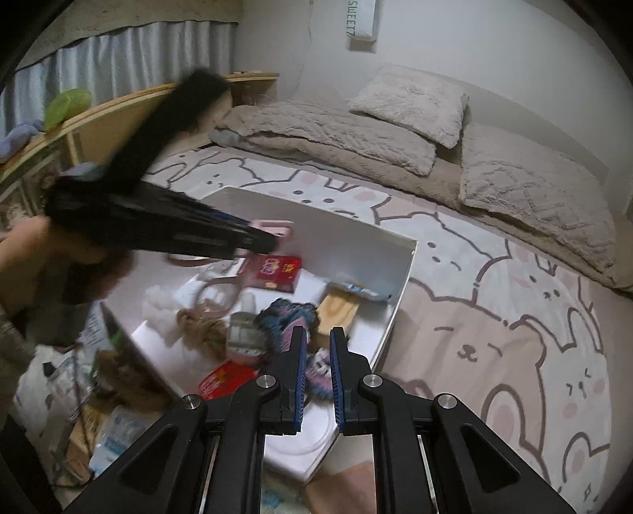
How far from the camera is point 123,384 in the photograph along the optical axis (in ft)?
0.544

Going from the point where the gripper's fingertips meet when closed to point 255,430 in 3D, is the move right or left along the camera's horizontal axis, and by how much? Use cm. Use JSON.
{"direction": "left", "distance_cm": 1.9}

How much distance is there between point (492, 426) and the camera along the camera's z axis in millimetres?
202

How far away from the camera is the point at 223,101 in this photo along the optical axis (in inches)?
32.09

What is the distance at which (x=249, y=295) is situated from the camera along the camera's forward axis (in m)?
0.322

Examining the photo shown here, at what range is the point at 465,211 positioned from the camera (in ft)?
1.942

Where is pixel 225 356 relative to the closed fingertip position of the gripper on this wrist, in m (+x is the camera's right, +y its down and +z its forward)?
(-0.108, 0.061, 0.126)

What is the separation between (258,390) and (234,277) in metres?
0.289

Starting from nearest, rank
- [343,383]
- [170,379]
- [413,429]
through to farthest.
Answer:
[413,429], [343,383], [170,379]

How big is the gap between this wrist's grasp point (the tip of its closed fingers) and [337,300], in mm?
180

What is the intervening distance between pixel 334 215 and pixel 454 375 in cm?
26.3

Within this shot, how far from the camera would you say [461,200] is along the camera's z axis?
0.569m

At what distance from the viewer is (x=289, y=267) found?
0.358 meters

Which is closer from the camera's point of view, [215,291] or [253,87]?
[215,291]

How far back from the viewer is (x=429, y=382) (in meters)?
0.257

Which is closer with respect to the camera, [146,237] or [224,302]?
[146,237]

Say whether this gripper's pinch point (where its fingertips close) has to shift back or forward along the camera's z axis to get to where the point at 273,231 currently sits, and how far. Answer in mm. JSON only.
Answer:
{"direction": "forward", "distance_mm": 85}

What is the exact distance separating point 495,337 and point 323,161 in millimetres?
658

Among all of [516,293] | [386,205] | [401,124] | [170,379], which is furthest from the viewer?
[401,124]

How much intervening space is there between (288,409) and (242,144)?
0.920 meters

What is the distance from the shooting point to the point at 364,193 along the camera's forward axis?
0.597 meters

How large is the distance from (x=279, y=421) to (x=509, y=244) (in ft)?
2.162

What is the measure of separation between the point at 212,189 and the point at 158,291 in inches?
15.29

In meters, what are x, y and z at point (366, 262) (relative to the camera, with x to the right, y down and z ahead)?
(0.063, -0.012, 0.318)

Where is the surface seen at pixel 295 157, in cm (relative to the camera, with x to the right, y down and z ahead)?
(-7.7, -37.1, 73.2)

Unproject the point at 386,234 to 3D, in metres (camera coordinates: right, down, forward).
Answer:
(0.081, -0.045, 0.281)

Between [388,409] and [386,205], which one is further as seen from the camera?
[386,205]
